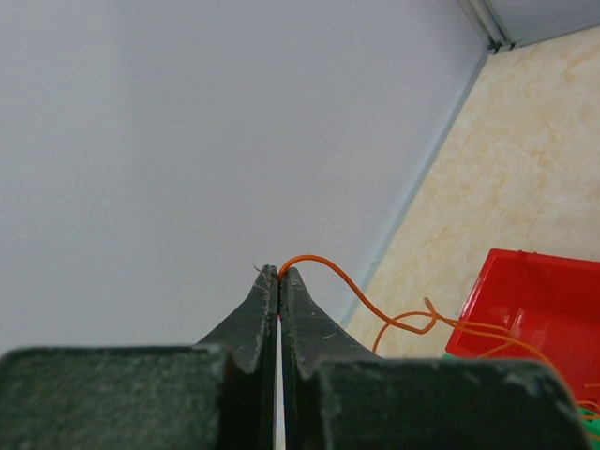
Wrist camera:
[request] how far away is the surface at (454, 75) from the surface at (82, 218)
Use m.
[reply] About 0.656 m, straight-line.
[request] What is the depth value of the surface at (146, 249), in m?
[reply] 0.482 m, roughly.
[request] Checking: how far is the surface at (82, 298) from the surface at (144, 337), in m?
[reply] approx 0.089 m
